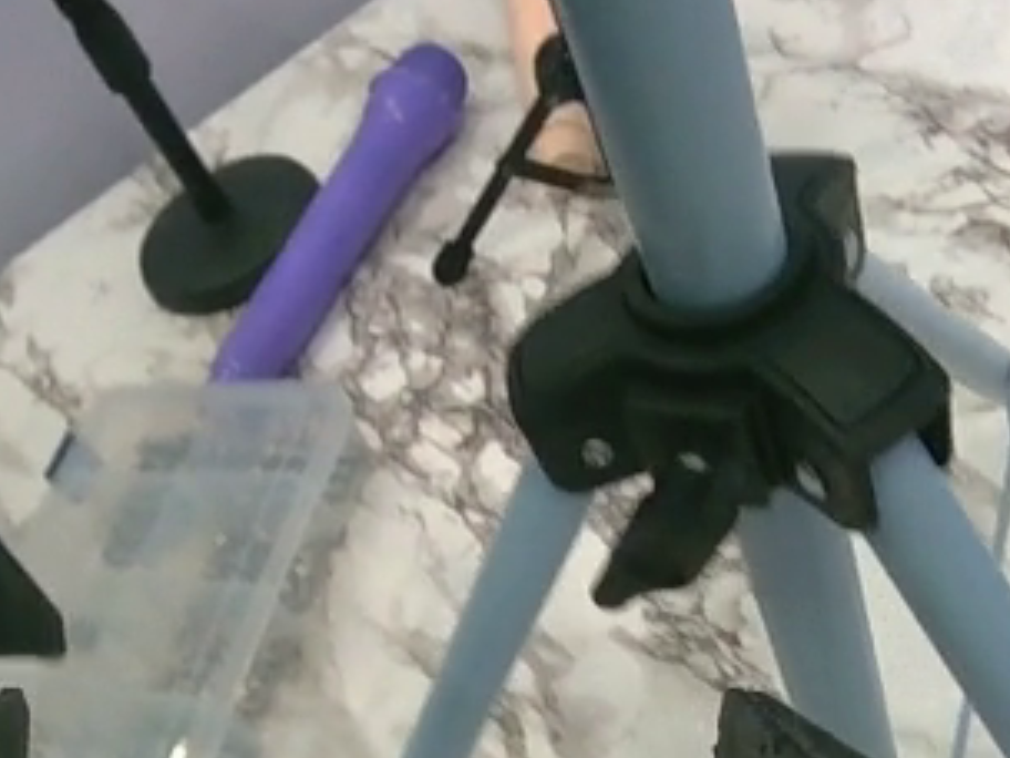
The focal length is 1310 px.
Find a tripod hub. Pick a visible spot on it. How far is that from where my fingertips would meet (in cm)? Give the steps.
Where the fingertips would meet: pixel (367, 726), depth ≈ 14.9 cm
Tripod hub: pixel (729, 400), depth ≈ 17.3 cm
Forward = object depth − fingertip depth = 17.3 − 14.9 = 2.4 cm
Right of the fingertips ≈ 4.7 cm
Down from the fingertips ≈ -4.0 cm
Distance = √(forward² + right² + down²) = √(2.4² + 4.7² + (-4.0)²) = 6.6 cm
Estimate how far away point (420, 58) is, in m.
0.666
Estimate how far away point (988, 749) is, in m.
0.407
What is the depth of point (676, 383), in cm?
17.7
